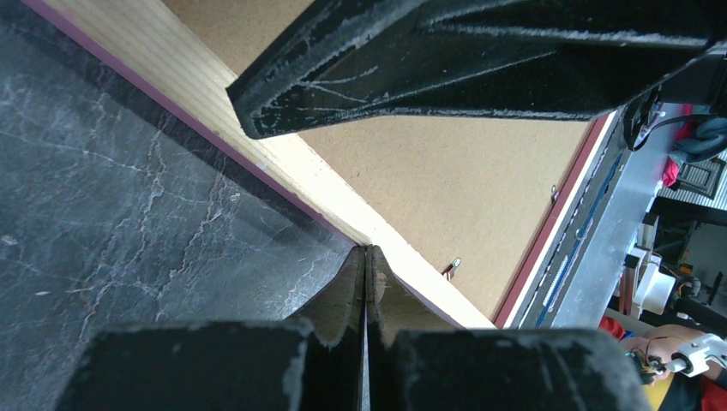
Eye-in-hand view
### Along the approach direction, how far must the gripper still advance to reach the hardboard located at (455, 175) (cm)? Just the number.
6.4

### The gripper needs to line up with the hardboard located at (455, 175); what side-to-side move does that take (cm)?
right 5.0

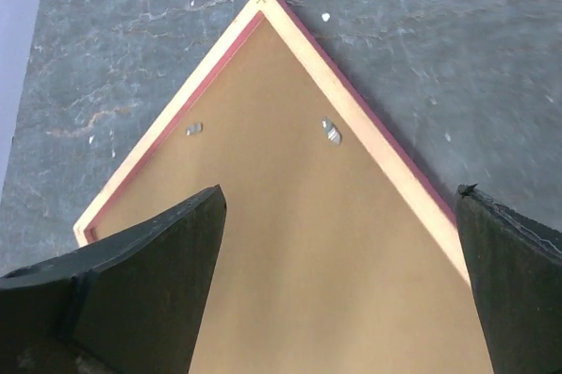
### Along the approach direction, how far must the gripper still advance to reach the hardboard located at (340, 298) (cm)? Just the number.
2.2

